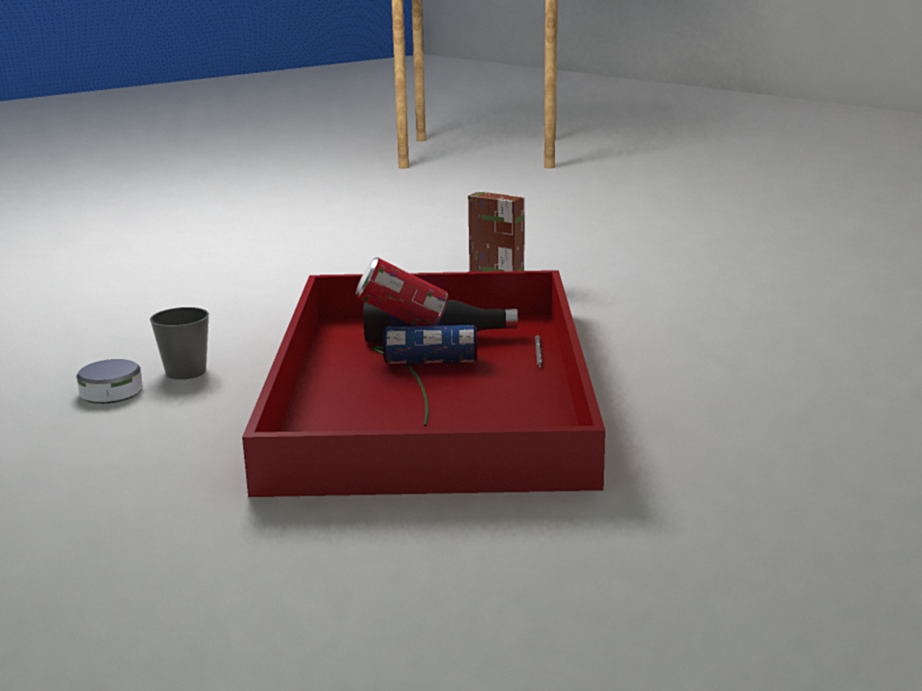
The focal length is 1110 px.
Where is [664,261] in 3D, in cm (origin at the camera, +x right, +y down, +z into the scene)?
(37.9, -15.7, 207.7)

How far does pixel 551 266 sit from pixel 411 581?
1.067 m

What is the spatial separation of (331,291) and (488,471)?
2.081 feet

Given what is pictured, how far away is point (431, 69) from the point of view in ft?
15.813

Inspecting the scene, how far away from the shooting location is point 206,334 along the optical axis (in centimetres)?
158.0

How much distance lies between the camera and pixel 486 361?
1617 millimetres

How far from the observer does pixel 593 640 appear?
992mm

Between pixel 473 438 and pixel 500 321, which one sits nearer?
pixel 473 438

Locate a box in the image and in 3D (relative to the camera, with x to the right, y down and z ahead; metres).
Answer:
(496, 232), at (0.060, -0.192, 1.900)

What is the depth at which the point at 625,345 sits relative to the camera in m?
1.672

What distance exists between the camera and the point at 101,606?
105.8cm

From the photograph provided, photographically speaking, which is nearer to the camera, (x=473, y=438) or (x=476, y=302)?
(x=473, y=438)

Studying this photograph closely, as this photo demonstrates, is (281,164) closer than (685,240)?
No

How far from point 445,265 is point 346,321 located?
0.346m

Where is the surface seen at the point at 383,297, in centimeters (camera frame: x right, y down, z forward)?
(-11.0, -6.8, 158.9)

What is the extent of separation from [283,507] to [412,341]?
0.412 m

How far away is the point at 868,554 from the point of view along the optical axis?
1.117 meters

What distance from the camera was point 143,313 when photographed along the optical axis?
6.089ft
